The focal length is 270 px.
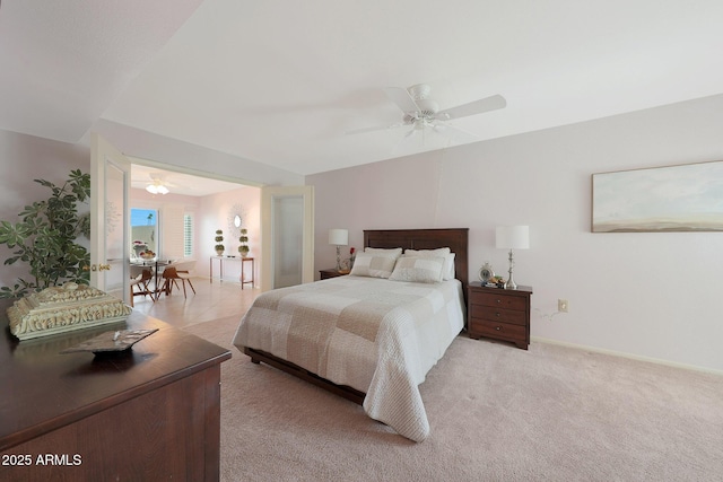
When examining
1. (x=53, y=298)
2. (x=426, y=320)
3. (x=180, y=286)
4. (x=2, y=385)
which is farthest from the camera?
(x=180, y=286)

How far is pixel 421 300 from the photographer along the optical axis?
2266 mm

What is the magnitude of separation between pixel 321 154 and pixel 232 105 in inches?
62.9

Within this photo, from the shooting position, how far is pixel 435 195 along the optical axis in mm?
3771

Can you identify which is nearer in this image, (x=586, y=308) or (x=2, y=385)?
(x=2, y=385)

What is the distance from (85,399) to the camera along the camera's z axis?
1.99ft

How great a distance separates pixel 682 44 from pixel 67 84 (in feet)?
12.9

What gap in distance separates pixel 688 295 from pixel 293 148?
447 centimetres

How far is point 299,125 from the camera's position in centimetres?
297

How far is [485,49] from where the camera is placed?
5.84ft

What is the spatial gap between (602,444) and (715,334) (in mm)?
1868

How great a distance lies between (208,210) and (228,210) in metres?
0.95

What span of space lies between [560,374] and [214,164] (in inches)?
181

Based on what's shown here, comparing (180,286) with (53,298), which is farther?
(180,286)

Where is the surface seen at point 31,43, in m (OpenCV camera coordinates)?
(-1.62, -0.97, 1.32)

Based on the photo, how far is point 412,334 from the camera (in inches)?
74.8

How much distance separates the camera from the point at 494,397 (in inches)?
79.7

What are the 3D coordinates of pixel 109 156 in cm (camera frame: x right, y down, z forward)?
(-220, -74, 235)

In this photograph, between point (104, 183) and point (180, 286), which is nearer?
point (104, 183)

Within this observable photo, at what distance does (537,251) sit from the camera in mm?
3111

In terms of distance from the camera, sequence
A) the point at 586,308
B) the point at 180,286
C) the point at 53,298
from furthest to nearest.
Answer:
the point at 180,286, the point at 586,308, the point at 53,298

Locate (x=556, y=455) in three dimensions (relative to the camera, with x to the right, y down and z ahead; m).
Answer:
(1.09, 1.20, 1.51)

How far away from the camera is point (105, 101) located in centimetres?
194
